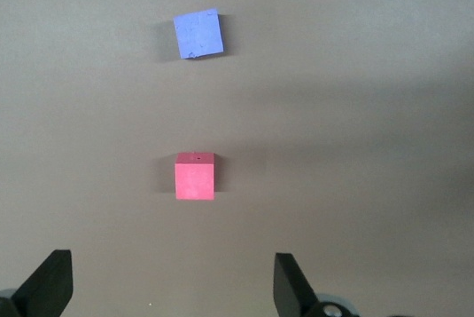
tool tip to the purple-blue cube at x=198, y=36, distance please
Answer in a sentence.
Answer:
Measured at the fingertips, my distance to the purple-blue cube at x=198, y=36 is 37.9 cm.
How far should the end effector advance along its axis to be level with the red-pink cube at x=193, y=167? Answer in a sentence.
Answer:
The along-axis distance from the fingertips to the red-pink cube at x=193, y=167 works out to 36.5 cm.
